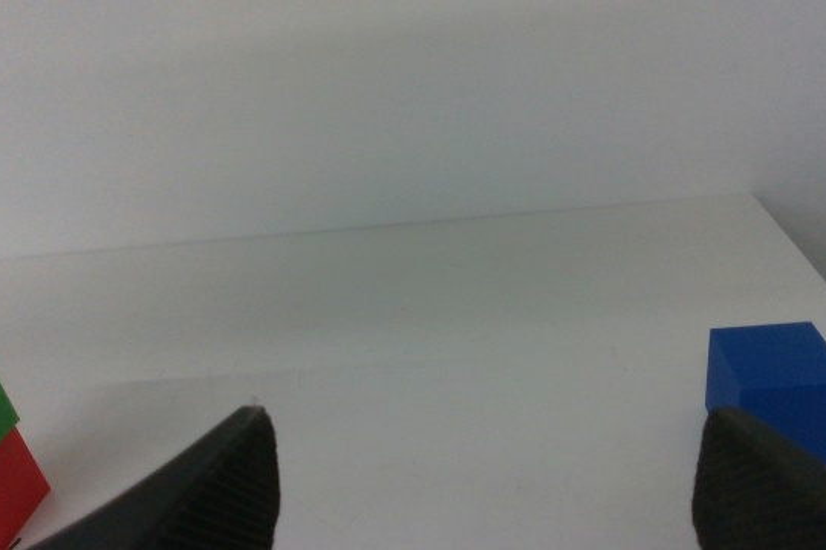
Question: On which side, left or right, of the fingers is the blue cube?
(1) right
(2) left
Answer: 1

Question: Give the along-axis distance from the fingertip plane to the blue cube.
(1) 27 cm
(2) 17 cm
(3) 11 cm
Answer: 2

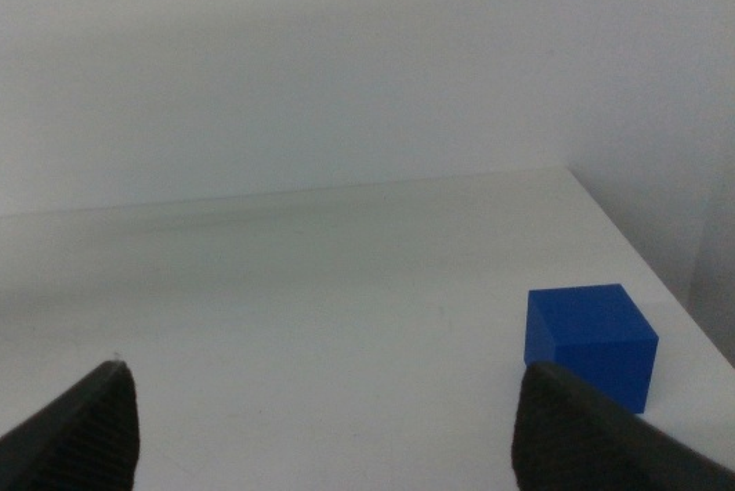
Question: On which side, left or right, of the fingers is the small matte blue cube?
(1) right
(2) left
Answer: 1

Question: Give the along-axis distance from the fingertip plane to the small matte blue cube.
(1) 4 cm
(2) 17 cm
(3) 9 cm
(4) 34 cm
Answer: 2

